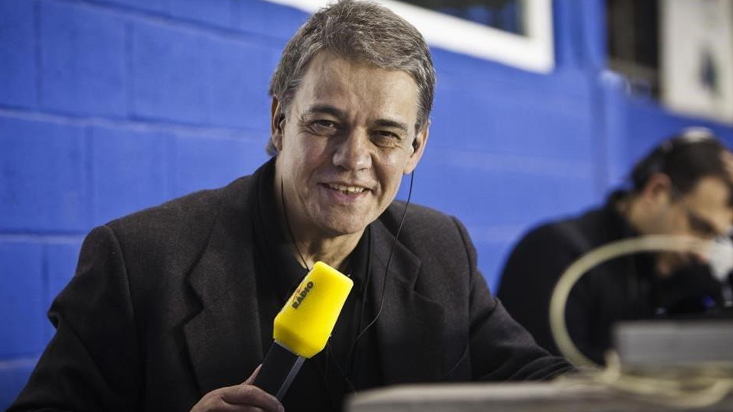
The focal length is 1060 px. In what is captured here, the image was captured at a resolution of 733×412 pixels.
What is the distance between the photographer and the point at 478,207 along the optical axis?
362 centimetres

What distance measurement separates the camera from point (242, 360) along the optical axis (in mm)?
1709

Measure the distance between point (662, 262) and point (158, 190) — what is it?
1468 mm

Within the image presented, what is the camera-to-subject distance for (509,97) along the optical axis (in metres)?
3.81

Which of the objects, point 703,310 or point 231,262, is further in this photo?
point 703,310

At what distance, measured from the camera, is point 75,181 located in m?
2.16

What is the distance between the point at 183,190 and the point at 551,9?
221 cm

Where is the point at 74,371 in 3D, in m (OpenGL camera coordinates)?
(-0.44, -0.25, -1.61)

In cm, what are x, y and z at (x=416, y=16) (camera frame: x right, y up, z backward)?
(16, 61, -341)

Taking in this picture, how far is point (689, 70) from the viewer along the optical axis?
621cm

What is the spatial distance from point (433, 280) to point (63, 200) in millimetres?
766

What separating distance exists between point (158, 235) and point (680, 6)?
5.00m

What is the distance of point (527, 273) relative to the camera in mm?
2932

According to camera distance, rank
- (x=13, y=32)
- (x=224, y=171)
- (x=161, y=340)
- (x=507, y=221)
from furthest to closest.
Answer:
1. (x=507, y=221)
2. (x=224, y=171)
3. (x=13, y=32)
4. (x=161, y=340)

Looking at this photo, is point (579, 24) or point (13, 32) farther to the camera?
point (579, 24)

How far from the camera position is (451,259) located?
203 centimetres

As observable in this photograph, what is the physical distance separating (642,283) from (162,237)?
5.46ft

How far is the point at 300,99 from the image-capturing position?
5.76 ft

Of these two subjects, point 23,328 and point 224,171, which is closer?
point 23,328

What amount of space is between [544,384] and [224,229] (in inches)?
35.1

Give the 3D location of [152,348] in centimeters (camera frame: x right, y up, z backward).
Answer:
(-34, -23, -169)

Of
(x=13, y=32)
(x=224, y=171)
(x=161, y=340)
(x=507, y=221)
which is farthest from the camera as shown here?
(x=507, y=221)

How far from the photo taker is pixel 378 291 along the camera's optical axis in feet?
6.18
